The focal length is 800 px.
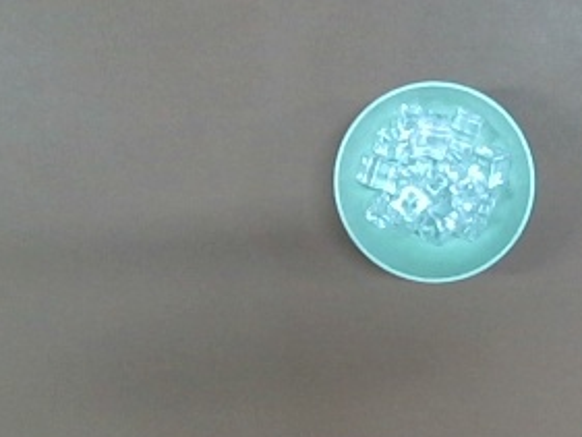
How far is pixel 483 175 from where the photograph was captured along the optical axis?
556 mm

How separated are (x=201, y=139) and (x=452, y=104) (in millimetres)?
190

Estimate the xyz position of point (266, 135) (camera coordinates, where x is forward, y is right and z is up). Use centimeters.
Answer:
(60.8, -1.7, 6.1)

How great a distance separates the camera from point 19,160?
0.658 m

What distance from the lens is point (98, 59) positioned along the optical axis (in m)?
0.630

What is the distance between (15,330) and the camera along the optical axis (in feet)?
2.239

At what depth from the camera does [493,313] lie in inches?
23.09

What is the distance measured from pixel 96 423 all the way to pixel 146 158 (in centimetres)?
22.4

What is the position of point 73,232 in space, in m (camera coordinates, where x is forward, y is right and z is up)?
(0.657, -0.166, -0.012)

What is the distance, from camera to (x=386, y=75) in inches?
22.81

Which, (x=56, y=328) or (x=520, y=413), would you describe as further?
(x=56, y=328)

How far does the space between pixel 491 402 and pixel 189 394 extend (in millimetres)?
241

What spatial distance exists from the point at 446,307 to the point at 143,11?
0.311 m

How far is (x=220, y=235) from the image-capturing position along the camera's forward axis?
2.062 ft

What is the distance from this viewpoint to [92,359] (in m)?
0.671

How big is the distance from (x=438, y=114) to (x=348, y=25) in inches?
3.59

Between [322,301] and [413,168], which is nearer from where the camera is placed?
[413,168]

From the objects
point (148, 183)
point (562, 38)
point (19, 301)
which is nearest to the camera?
point (562, 38)

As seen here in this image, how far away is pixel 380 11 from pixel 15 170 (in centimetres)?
30.7

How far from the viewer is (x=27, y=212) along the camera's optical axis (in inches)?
26.12

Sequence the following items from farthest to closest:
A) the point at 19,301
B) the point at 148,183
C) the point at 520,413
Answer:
1. the point at 19,301
2. the point at 148,183
3. the point at 520,413

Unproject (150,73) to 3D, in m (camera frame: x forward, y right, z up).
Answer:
(0.622, -0.101, 0.106)

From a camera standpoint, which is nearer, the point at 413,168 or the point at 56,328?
the point at 413,168
